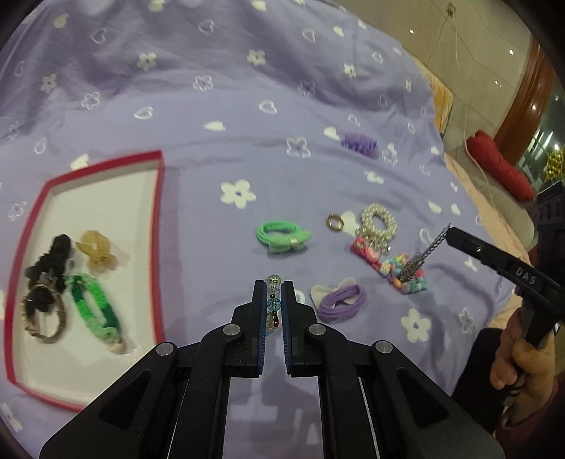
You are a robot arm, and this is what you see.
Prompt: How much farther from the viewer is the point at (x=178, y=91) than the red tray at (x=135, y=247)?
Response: about 0.152 metres

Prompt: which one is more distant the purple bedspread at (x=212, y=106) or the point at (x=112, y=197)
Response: the purple bedspread at (x=212, y=106)

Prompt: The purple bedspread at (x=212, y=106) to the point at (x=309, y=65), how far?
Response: about 0.263 metres

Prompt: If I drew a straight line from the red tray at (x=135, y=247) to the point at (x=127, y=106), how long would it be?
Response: about 0.306 metres

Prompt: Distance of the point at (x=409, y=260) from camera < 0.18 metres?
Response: nope

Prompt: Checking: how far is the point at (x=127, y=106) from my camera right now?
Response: about 0.293 metres

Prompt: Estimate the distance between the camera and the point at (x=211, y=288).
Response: about 0.183 metres

